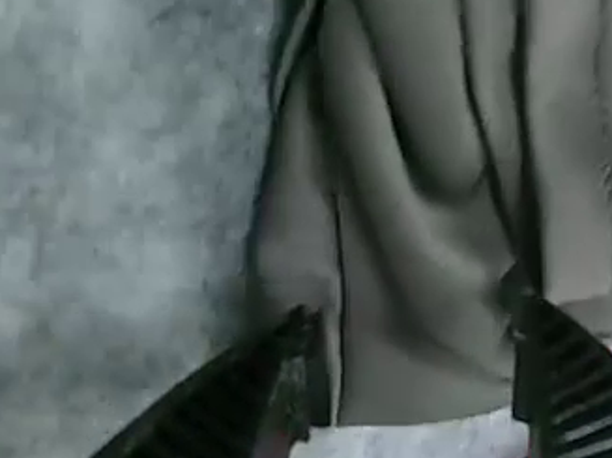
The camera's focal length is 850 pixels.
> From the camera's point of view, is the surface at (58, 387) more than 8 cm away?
yes
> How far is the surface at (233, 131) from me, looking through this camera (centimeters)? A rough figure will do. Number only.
14
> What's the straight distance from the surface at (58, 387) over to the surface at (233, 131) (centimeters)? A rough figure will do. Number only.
5
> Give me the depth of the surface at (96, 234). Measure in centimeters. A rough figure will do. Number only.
14
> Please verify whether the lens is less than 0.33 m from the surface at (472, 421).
yes
